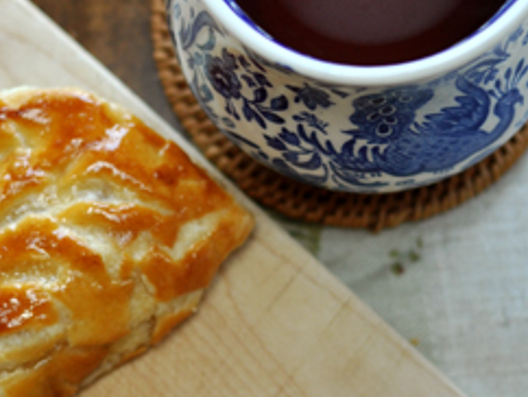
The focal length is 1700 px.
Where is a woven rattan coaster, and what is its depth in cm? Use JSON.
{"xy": [319, 197], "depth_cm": 47.4}
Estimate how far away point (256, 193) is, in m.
0.474
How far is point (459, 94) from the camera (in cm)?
39.3
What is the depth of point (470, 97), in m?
0.395
